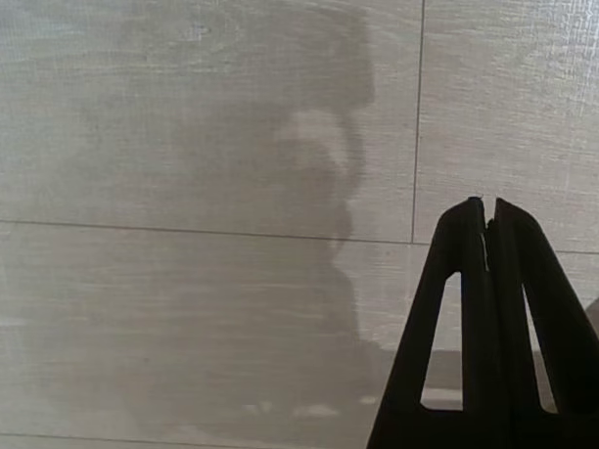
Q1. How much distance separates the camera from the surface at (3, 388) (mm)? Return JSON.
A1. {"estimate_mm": 575}

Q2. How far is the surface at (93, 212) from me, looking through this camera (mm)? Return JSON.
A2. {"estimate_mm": 495}

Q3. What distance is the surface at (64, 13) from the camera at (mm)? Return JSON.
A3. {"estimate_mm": 443}

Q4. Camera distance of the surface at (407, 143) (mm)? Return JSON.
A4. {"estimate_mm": 426}

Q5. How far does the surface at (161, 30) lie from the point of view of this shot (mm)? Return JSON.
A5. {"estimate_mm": 434}

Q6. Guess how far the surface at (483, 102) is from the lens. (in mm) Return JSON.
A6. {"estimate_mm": 405}

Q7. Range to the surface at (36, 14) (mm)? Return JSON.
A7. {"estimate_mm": 448}

